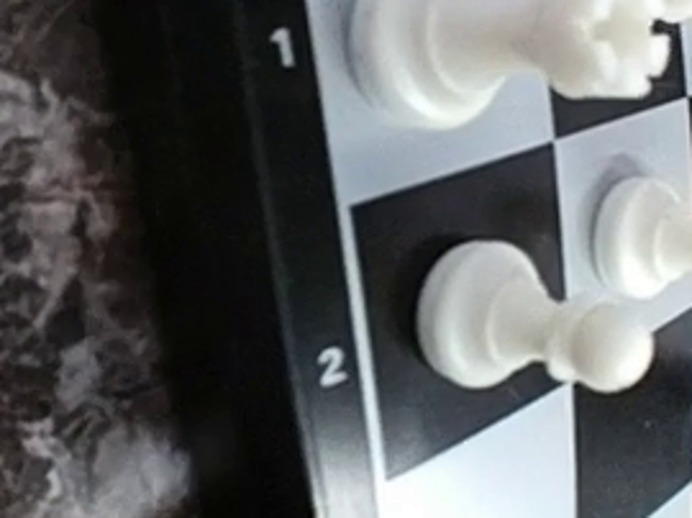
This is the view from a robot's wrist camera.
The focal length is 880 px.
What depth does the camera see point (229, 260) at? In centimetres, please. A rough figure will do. 8 centimetres
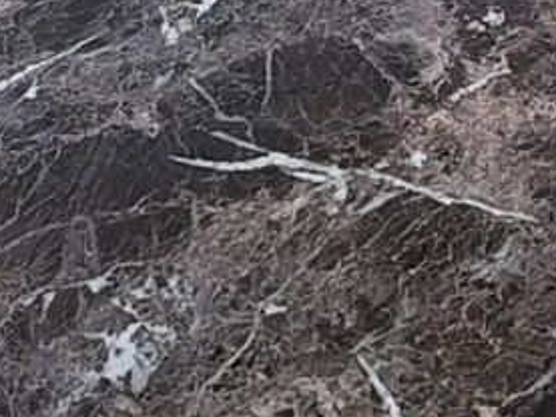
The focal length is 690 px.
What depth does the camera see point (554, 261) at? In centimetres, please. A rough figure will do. 30 centimetres
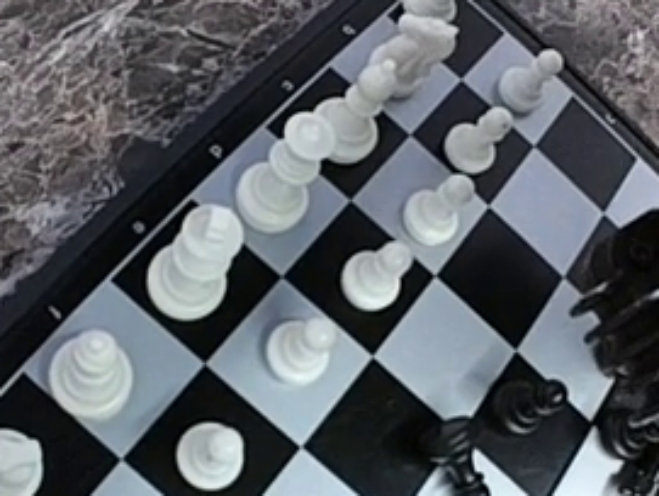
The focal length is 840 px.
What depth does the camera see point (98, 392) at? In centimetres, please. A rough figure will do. 18 centimetres
